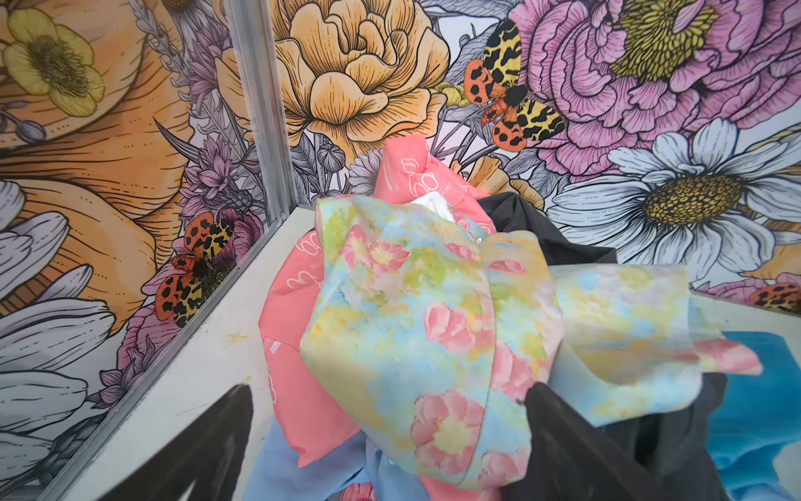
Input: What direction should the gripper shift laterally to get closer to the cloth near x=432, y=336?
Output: Right
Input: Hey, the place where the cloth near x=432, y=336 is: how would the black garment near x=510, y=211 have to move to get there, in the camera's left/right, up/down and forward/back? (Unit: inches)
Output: 5.8 in left, 3.8 in down, 9.0 in back
